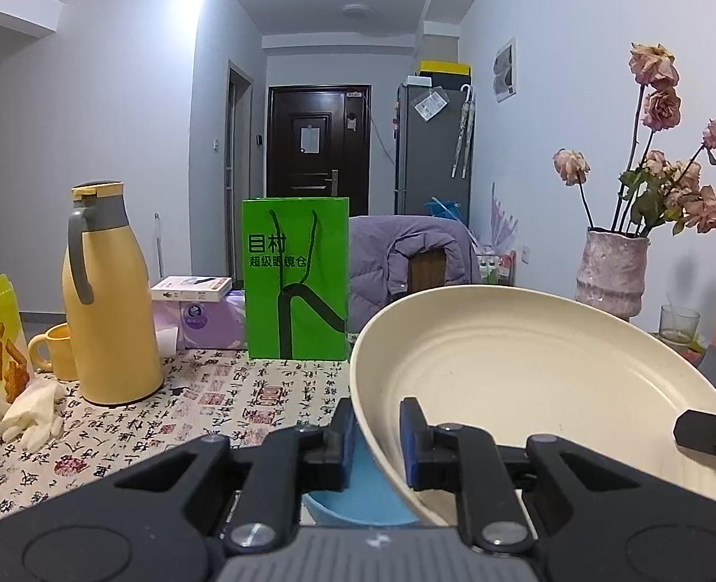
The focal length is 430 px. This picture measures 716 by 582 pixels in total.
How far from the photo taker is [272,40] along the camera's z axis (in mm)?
4350

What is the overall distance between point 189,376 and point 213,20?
3.227 m

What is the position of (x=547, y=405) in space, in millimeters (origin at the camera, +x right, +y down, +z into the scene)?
(98, 59, 202)

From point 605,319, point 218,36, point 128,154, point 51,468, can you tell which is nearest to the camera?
point 605,319

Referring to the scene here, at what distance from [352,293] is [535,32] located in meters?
1.649

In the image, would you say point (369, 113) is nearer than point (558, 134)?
No

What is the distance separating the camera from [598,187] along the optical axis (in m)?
1.358

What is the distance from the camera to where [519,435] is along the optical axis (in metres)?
0.187

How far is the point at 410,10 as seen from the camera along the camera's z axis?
352.7cm

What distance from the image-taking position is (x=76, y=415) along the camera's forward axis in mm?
520

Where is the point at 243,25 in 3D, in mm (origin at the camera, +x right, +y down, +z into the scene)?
(-1158, -2618, 3575)

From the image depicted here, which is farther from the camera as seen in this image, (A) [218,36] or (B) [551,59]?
(A) [218,36]

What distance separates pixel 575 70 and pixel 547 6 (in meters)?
0.482

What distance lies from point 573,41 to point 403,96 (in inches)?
72.92

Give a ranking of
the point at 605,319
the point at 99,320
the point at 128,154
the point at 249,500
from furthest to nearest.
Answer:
the point at 128,154 → the point at 99,320 → the point at 605,319 → the point at 249,500

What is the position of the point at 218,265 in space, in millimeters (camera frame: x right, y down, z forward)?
(-1198, -222, 3577)

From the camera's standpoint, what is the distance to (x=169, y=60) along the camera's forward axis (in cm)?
255.1

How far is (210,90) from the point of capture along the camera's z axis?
2.981 m

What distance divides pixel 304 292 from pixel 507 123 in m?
2.125

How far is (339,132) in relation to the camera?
490.8 cm

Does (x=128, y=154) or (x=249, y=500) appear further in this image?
(x=128, y=154)

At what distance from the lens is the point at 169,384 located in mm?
638

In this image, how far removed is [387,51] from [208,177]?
2.772m
